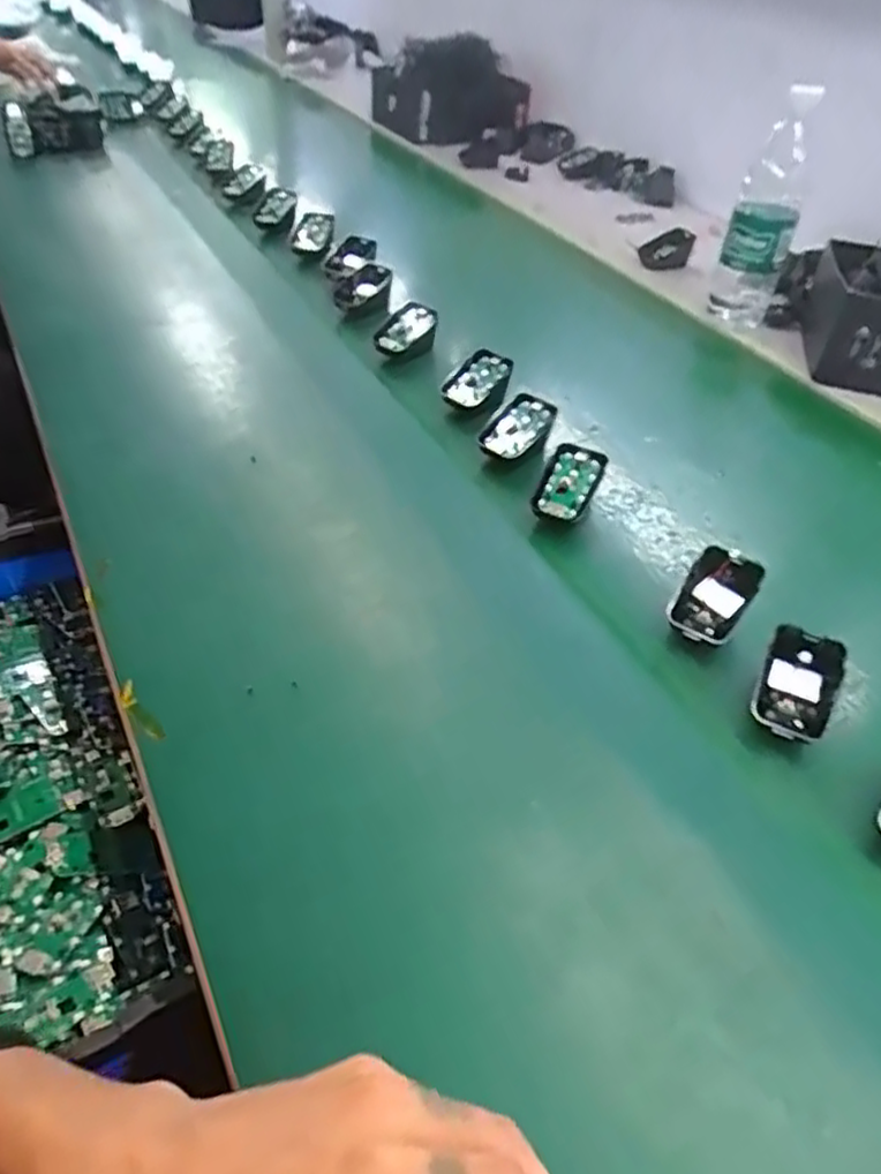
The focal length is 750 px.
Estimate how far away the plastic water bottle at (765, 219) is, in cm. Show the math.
Opposite edges: (810, 84), (729, 322)
Actual span ≈ 26.7 cm
Span in pixels = √((810 − 729)² + (322 − 84)²) = 251 px
Depth = focal length × actual span ÷ span in pixels = 750 × 26.7 ÷ 251 = 79.8 cm
